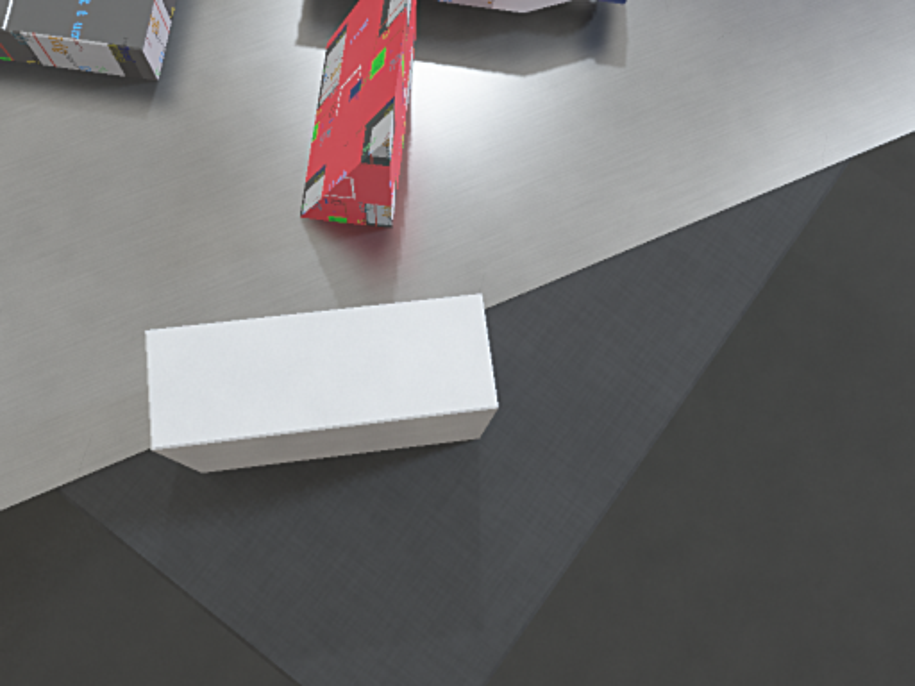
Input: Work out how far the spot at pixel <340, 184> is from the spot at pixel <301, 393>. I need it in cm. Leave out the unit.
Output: 10
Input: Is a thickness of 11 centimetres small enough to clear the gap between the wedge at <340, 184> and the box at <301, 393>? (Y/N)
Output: N.
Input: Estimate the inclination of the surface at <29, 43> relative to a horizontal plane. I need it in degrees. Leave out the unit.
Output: 89
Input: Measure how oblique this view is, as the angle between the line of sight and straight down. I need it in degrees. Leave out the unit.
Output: 14
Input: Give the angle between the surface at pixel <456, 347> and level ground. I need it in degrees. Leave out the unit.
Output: 0
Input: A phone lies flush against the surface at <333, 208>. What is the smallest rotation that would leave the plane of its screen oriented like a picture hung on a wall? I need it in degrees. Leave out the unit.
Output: 0
